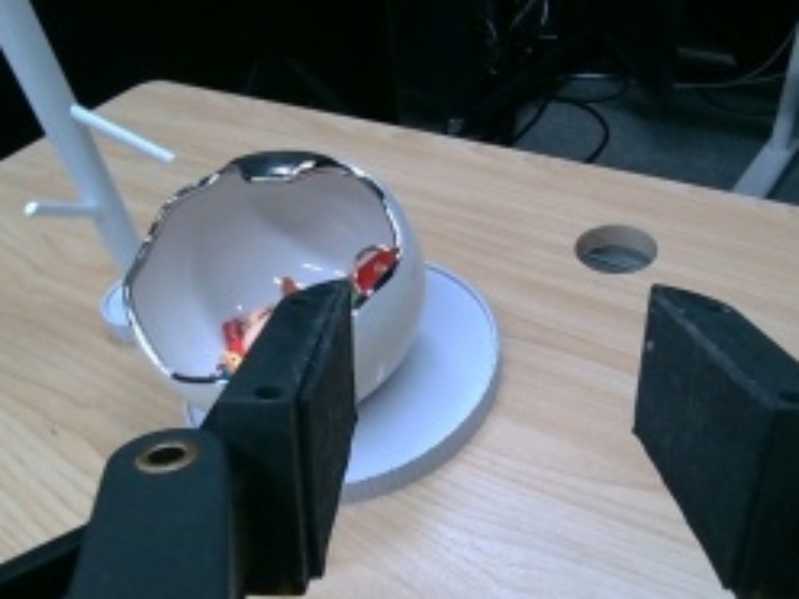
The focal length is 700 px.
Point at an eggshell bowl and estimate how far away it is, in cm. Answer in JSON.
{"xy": [281, 217], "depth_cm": 37.7}
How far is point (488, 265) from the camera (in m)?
0.435
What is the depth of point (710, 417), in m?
0.085
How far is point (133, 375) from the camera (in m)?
0.402
